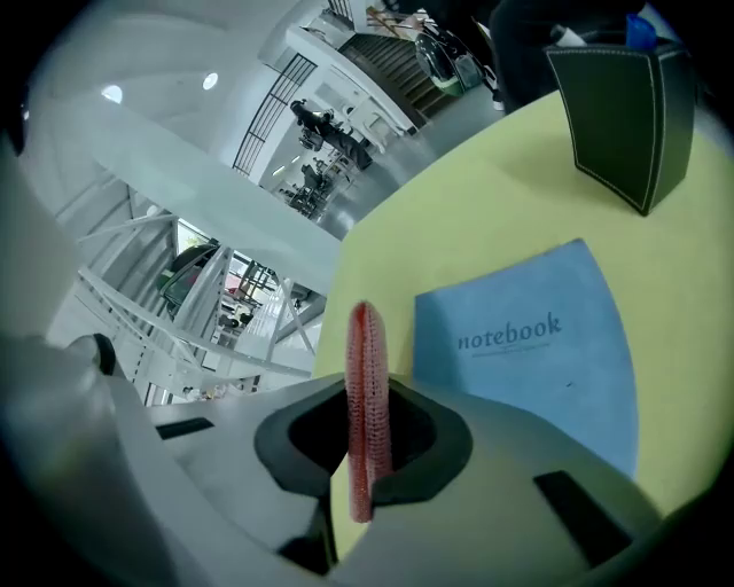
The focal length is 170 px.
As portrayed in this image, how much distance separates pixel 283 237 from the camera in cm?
70.1

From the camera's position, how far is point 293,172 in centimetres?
472.2

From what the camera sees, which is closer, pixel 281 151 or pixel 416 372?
pixel 416 372

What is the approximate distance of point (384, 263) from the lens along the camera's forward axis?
0.814 ft

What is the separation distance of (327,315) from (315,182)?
486.7cm

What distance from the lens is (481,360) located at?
10.1 cm

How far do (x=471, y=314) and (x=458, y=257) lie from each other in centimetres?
6.7

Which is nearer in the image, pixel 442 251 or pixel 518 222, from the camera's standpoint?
pixel 518 222

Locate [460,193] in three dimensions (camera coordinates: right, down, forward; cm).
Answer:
(11.7, -12.4, 19.1)

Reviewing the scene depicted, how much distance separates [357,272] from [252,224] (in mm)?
608

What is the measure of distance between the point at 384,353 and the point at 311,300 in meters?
1.43

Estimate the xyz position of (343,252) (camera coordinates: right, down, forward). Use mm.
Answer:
(-57, -84, 382)

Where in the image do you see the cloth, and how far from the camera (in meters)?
[365,344], 0.086 meters

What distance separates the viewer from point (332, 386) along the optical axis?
8.0cm

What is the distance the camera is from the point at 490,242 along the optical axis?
14.0cm

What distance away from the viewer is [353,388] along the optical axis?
0.261 ft

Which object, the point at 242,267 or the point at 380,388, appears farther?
the point at 242,267

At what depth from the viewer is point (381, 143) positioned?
2066 millimetres

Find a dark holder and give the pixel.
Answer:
[624, 109]
